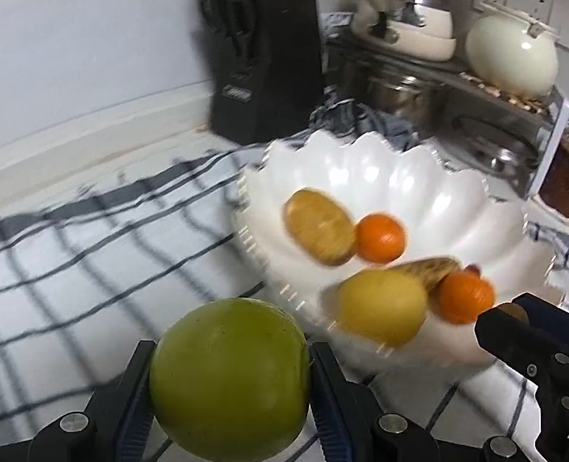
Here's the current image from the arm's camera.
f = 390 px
What's farther from the viewpoint: the point at column 42, row 97 or the point at column 230, row 51? Tell me briefly. The point at column 230, row 51 is more distant.
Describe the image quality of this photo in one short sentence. The photo is somewhat soft and grainy, with blurry detail.
Which of the white scalloped bowl seen at column 394, row 178 and the green apple seen at column 230, row 379 is at the front, depth-wise? Tell me briefly. The green apple sits closer.
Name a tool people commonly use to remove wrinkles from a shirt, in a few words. A clothes iron
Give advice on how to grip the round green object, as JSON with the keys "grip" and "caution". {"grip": "hold it evenly from both sides around its middle", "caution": "squeeze gently, since it could bruise or roll away"}
Identify whichever of the point at column 51, row 278 and the point at column 337, row 24 lies farther from the camera. Tell me briefly. Farther: the point at column 337, row 24
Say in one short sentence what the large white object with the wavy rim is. It is a bowl with a scalloped edge.
